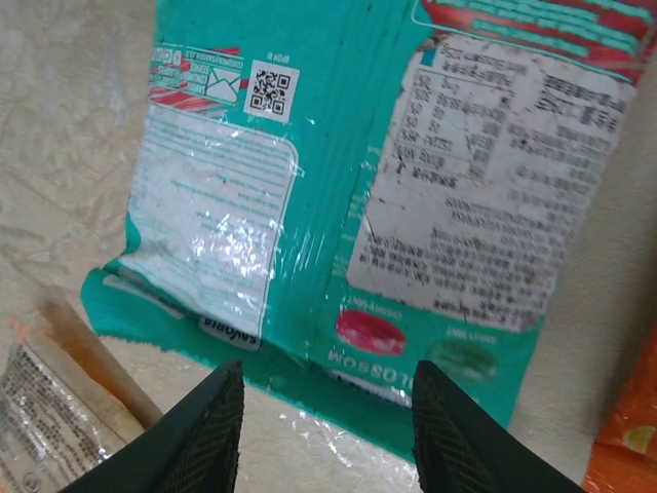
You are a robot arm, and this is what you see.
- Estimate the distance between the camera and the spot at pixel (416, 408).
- about 91 mm
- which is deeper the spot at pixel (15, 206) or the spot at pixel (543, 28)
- the spot at pixel (15, 206)
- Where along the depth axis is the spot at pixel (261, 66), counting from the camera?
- about 97 mm
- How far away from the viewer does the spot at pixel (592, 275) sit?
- about 108 mm
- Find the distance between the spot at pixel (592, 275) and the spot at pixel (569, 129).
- about 43 mm
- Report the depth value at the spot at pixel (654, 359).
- about 97 mm
